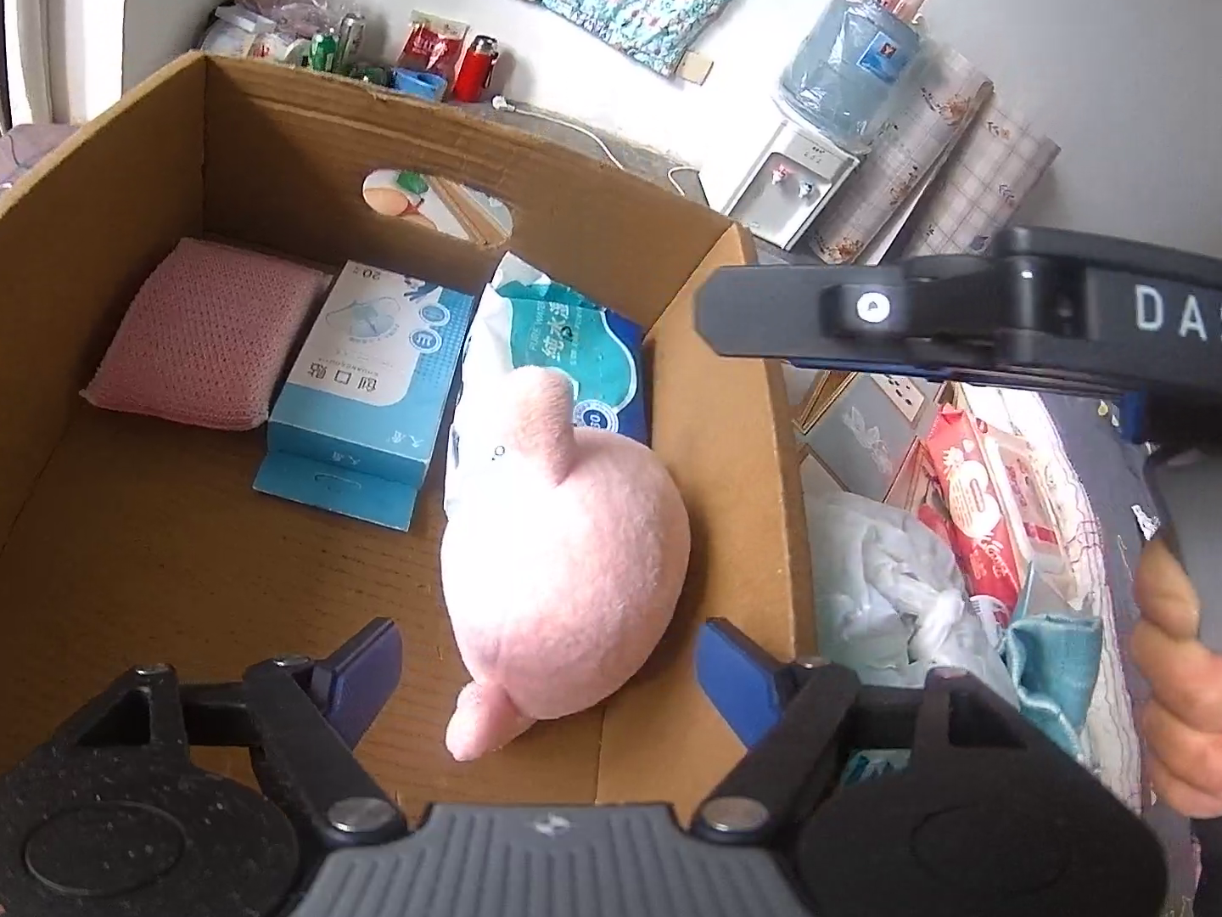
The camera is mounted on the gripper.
To set a block down between the wipes pack at [568, 343] and the pink sponge at [203, 334] in the image, which side of the wipes pack at [568, 343] should it go on, right or left?
Left
Sweeping the wipes pack at [568, 343] closer to the pink sponge at [203, 334]: fingers go on which side of the wipes pack at [568, 343], left or right, in the camera view?
Right
If the screen darkens row by row starting at the bottom, which of the pink toy at [568, 557] or the wipes pack at [568, 343] goes dark first?
The pink toy
Suppose someone stood far beyond both objects, looking straight back toward the camera. Which would be farther from them, the wipes pack at [568, 343] or the pink toy at [568, 557]?
The pink toy
If this image were displayed normally, would the part of the blue carton at [364, 386] show up on the right or left half?
Left
